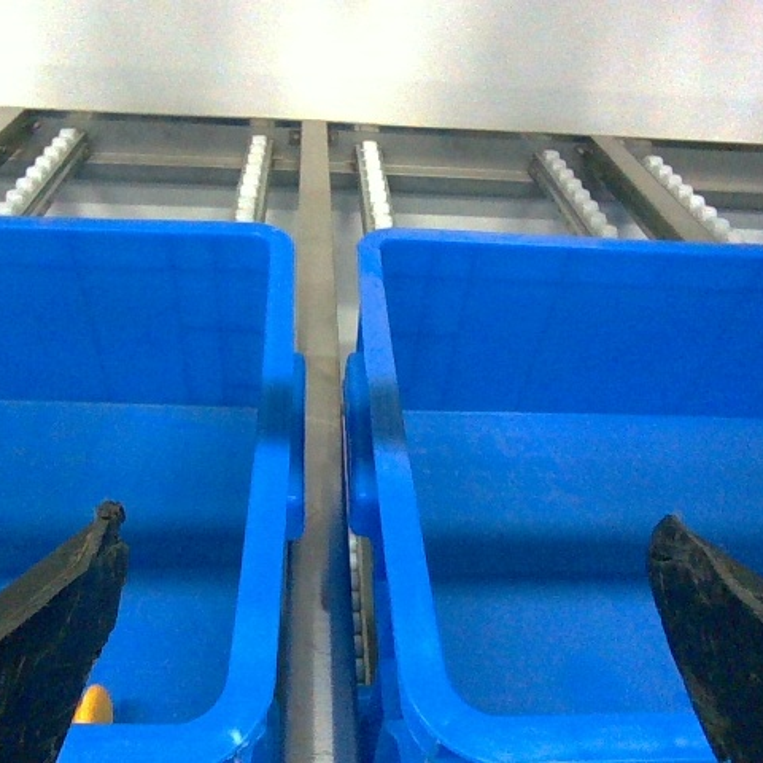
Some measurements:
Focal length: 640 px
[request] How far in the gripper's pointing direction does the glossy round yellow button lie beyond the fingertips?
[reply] 12.1 centimeters forward.
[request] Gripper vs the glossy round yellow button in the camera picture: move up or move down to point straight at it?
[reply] That's a move down.
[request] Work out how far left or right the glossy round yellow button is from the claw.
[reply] Just about 12.7 centimeters left.
